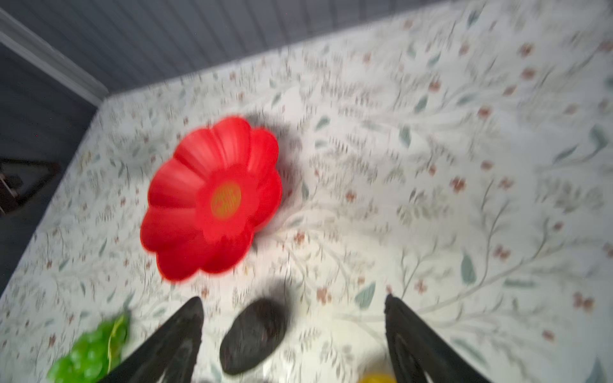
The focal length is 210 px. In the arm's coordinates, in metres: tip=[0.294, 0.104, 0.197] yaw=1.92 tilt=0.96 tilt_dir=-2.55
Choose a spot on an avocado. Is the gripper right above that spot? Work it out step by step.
Avocado: pixel (253, 334)
Where the gripper would land: (345, 302)
Offset right in the picture ≈ -0.092 m
Offset up in the picture ≈ -0.028 m
Picture right, in the arm's axes = (cos(yaw), sin(yaw)) = (cos(1.92), sin(1.92)) = (-0.342, 0.940)
Picture up, in the arm's axes = (-sin(yaw), cos(yaw)) = (-0.940, -0.342)
Move = offset right × picture right + offset up × picture up = -0.092 × (-0.342, 0.940) + (-0.028) × (-0.940, -0.342) = (0.058, -0.077) m
Target = tip + move = (0.294, 0.104) + (0.058, -0.077) = (0.352, 0.027) m
Distance to move = √(0.058² + (-0.077)²) = 0.096 m
Lined up (within 0.02 m)? 0.096 ≥ 0.02, so no
